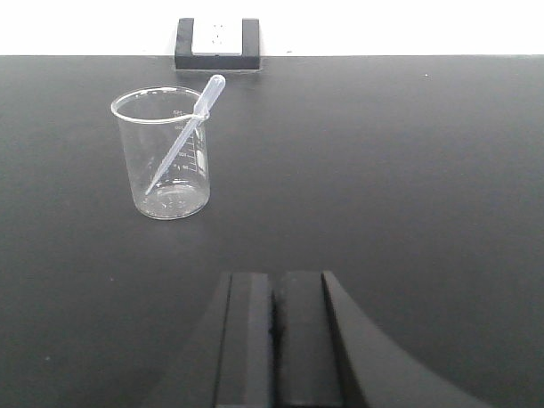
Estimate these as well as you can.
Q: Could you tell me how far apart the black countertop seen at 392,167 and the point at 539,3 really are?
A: 57.9 cm.
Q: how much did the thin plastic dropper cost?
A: can't tell from the photo
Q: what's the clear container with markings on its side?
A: it's a clear beaker.
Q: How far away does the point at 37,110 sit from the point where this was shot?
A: 60.7 cm.
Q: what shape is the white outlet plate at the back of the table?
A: roughly rectangular
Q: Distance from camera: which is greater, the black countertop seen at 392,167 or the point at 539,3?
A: The point at 539,3.
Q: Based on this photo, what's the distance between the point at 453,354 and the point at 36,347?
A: 26.3 cm.
